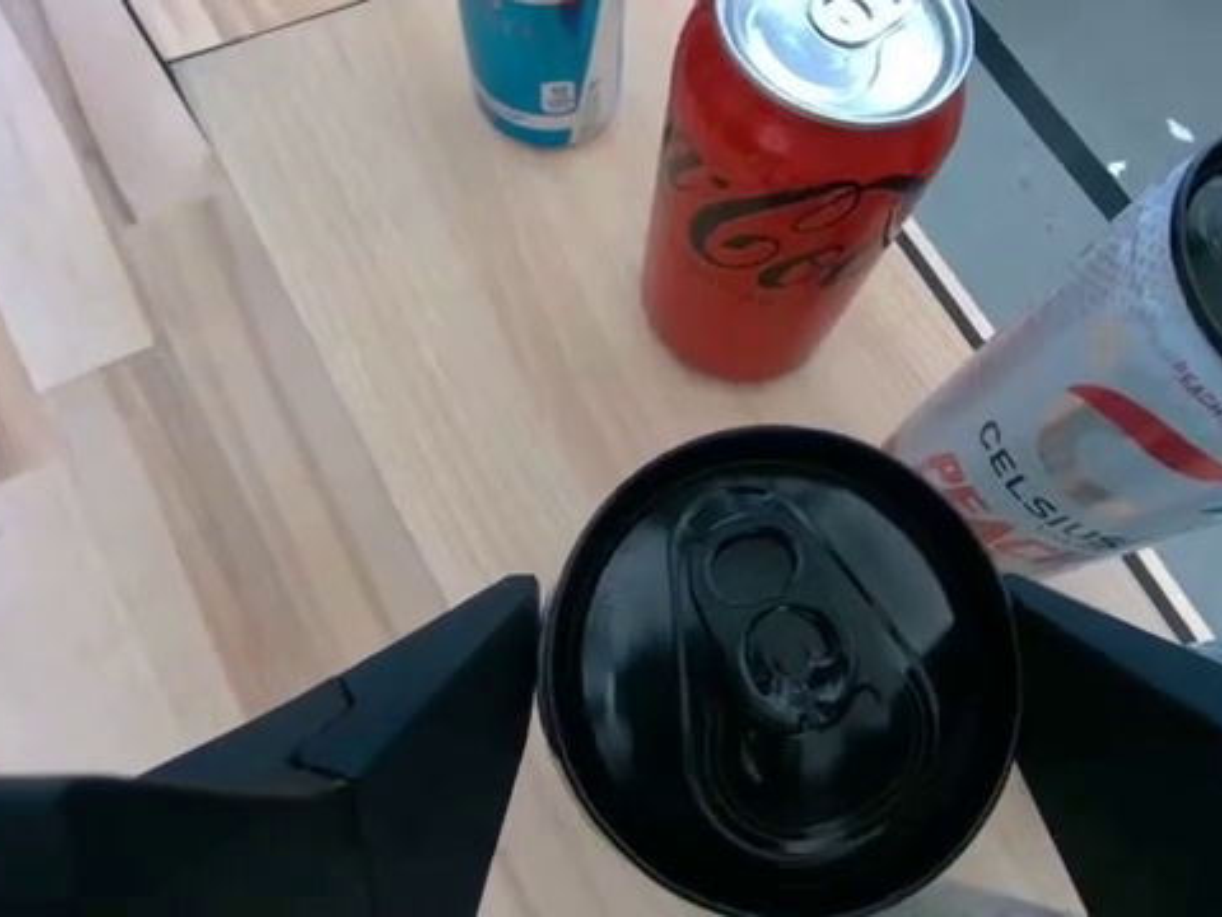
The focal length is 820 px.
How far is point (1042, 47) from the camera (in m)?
1.546
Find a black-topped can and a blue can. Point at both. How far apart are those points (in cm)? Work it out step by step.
Black-topped can: pixel (780, 673), depth ≈ 9.2 cm
Blue can: pixel (540, 42), depth ≈ 24.4 cm
Offset across the image ≈ 15.9 cm
Depth offset = 24.4 − 9.2 = 15.2 cm
Straight-line distance = √(offset across the image² + depth offset²) = √(15.9² + 15.2²) = 22.0 cm
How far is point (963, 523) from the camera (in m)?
0.096
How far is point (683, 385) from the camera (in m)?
0.268
